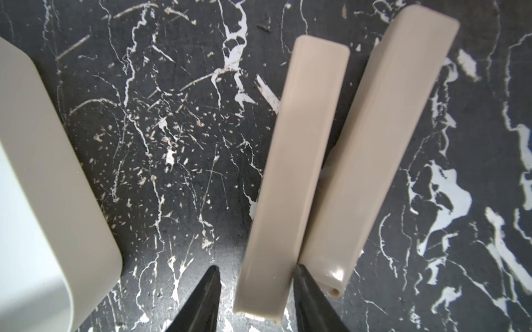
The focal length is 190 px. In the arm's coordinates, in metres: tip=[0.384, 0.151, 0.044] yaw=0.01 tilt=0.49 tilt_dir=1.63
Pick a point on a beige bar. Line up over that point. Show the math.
Beige bar: at (318, 61)
Going straight down, the gripper lands at: (261, 273)
Gap right in the picture ≈ 0.027 m
Gap up in the picture ≈ 0.097 m
Picture right, in the arm's axes = (cos(yaw), sin(yaw)) = (cos(0.01), sin(0.01)) = (1.000, 0.010)
Picture up, in the arm's axes = (-sin(yaw), cos(yaw)) = (-0.010, 1.000)
Move = gap right · picture right + gap up · picture up = 0.027 · (1.000, 0.010) + 0.097 · (-0.010, 1.000) = (0.026, 0.097) m
Goal = tip + move = (0.384, 0.151) + (0.026, 0.097) = (0.410, 0.248) m
Length of the move = √(0.026² + 0.097²) = 0.100 m
Lined up already (within 0.02 m)? 0.100 ≥ 0.02, so no
